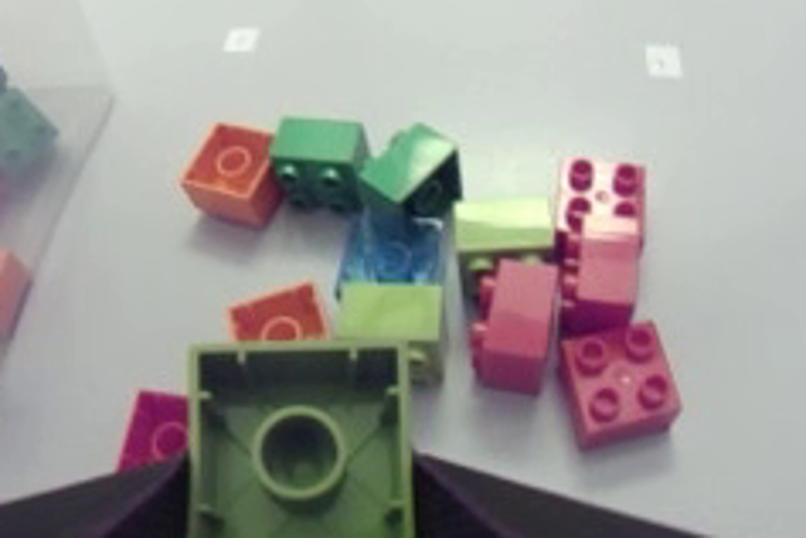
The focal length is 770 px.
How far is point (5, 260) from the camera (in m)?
0.290
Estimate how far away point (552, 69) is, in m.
0.308
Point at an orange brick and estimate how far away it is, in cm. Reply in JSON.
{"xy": [229, 185], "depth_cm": 29.5}
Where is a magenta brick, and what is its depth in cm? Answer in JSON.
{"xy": [508, 338], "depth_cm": 22.1}
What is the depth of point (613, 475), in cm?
22.1
